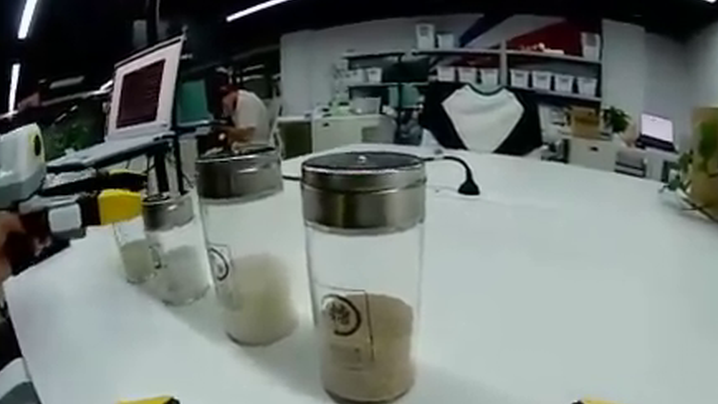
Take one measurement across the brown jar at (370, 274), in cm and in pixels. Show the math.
True size ≈ 4.9 cm
Opposite edges: (308, 274), (421, 274)
Size in the image = 421 − 308 = 113 px
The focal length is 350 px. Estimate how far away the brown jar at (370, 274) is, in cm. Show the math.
Depth = focal length × true size ÷ size in the image = 350 × 4.9 ÷ 113 = 15.2 cm
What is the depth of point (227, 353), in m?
0.21
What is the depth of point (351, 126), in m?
3.60
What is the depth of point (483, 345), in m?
0.21
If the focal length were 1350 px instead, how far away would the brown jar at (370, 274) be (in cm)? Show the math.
Depth = focal length × true size ÷ size in the image = 1350 × 4.9 ÷ 113 = 58.5 cm
